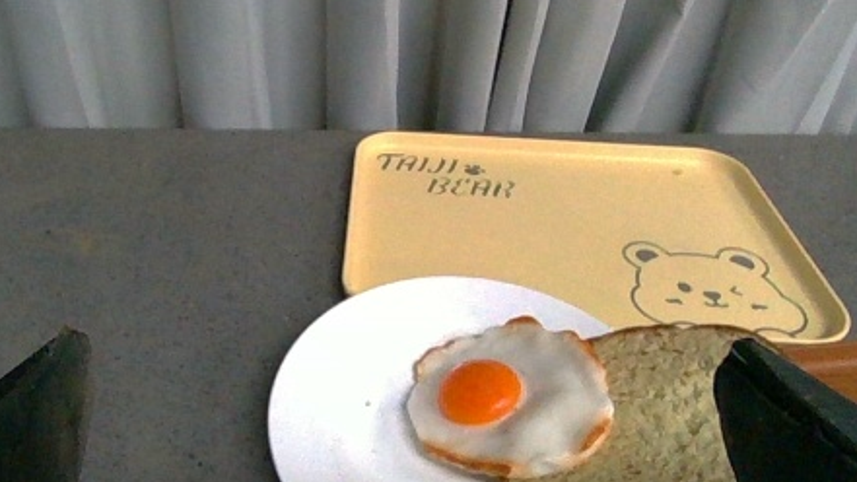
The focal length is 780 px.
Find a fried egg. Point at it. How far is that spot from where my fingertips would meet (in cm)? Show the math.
Where the fingertips would meet: at (397, 359), depth ≈ 10.2 cm
Fried egg: at (510, 399), depth ≈ 36.9 cm
Forward = object depth - fingertip depth = 36.9 - 10.2 = 26.7 cm
Right of the fingertips ≈ 7.7 cm
Down from the fingertips ≈ 7.6 cm
Distance = sqrt(forward^2 + right^2 + down^2) = sqrt(26.7^2 + 7.7^2 + 7.6^2) = 28.8 cm
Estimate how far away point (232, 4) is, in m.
0.612
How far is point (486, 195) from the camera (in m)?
0.595
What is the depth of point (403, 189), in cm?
59.9
